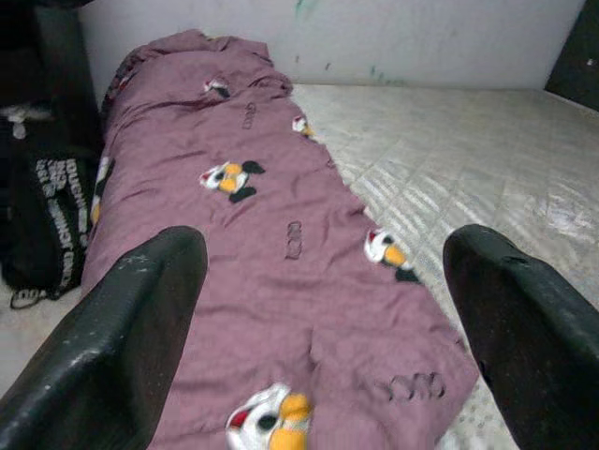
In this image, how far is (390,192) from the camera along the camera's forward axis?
2.617 ft

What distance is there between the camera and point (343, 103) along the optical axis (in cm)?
124.3

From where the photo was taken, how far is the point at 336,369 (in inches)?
15.59

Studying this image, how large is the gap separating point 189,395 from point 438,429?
24.8 centimetres

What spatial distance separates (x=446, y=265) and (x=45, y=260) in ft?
3.597

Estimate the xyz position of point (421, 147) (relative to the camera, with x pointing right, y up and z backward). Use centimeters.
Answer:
(32.0, 20.8, -101.5)

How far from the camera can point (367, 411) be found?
0.342m

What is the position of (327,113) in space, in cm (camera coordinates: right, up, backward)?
(7.5, 33.7, -115.0)

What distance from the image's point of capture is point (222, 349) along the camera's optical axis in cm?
42.6

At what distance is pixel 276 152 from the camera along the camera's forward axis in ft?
2.761

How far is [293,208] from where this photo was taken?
2.216ft

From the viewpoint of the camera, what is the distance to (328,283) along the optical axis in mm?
529

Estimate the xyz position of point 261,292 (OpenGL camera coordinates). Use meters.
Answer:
(-0.053, -0.089, -0.502)

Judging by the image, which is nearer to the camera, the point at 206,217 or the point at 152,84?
the point at 206,217

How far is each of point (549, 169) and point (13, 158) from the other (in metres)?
1.350

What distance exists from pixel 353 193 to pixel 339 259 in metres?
0.202

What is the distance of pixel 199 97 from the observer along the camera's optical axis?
985 mm

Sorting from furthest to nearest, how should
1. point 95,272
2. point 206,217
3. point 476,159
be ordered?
point 476,159 → point 206,217 → point 95,272

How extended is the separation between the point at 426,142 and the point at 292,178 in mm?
478

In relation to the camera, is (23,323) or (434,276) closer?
(434,276)

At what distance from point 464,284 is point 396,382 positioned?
12.69 inches

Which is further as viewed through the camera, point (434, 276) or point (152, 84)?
point (152, 84)

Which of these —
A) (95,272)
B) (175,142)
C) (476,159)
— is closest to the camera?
(95,272)
